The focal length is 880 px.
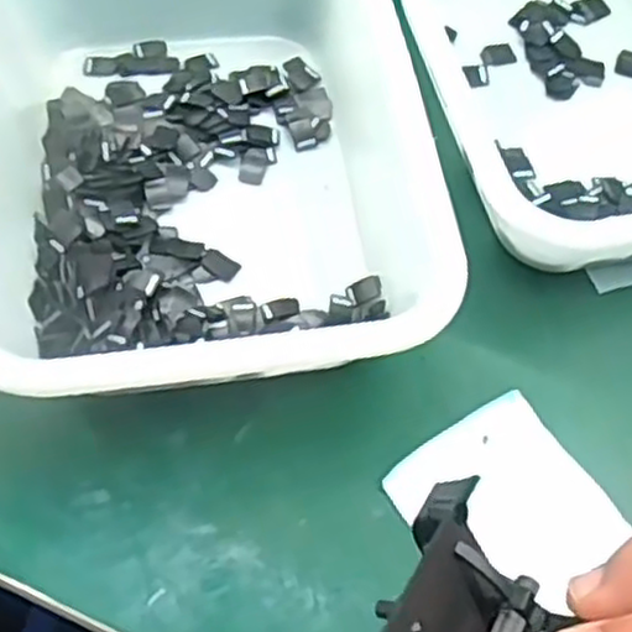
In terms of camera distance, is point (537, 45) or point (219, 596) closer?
point (219, 596)

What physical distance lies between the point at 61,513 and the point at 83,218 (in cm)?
12.8

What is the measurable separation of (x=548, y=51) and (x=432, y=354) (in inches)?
7.79

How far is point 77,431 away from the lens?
34.5 centimetres

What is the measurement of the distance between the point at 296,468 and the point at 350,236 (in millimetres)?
112

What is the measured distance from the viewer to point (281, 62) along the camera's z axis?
0.454 meters

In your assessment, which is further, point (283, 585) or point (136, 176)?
point (136, 176)

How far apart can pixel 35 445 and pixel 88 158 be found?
134 mm

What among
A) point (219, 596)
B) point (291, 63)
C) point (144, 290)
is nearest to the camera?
point (219, 596)

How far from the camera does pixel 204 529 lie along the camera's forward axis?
1.087 feet

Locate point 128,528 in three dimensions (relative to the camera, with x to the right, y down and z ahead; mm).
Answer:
(-69, 79, 329)

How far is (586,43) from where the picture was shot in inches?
18.55

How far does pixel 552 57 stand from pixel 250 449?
270 millimetres

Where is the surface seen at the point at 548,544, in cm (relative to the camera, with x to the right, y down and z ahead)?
(9.0, 8.9, 34.1)

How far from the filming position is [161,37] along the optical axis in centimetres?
45.7

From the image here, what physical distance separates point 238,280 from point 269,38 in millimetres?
152

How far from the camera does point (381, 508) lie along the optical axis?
1.102ft

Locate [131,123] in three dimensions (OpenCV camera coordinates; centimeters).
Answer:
(-8.7, -9.1, 41.7)

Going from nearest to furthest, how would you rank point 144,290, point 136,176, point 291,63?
1. point 144,290
2. point 136,176
3. point 291,63

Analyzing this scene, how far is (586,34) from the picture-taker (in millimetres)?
475

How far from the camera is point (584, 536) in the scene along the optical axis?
1.112ft

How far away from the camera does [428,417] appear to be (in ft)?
1.184
